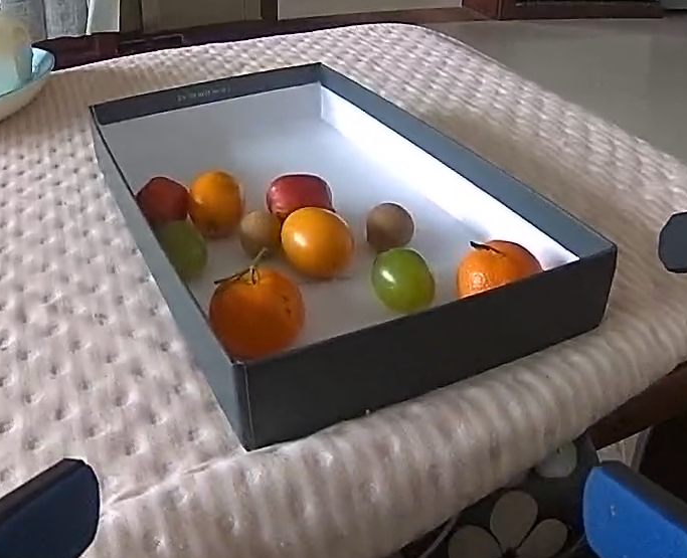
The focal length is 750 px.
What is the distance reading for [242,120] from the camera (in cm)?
52.0

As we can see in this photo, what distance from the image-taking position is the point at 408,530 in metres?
0.257

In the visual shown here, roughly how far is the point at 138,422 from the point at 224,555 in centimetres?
7.4

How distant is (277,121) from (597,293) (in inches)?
11.65

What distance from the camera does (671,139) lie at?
187.5 centimetres

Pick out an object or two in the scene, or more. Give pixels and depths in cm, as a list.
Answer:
- dark shallow box (426, 357): 27.9 cm

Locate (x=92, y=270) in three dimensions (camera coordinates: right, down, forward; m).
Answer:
(-0.132, -0.005, 0.379)

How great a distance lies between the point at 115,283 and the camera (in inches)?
14.54

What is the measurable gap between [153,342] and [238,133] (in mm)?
231

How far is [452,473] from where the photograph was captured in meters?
0.264

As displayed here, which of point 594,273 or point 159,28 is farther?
point 159,28

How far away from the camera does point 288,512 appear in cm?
24.5

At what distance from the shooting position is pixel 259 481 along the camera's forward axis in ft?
0.828

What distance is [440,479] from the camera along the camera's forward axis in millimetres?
263

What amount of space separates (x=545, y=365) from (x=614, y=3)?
3.118 meters

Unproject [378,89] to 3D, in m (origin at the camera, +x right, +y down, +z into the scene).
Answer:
(0.029, -0.158, 0.615)

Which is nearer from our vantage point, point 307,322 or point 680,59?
point 307,322

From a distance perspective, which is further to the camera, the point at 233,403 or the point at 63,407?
the point at 63,407
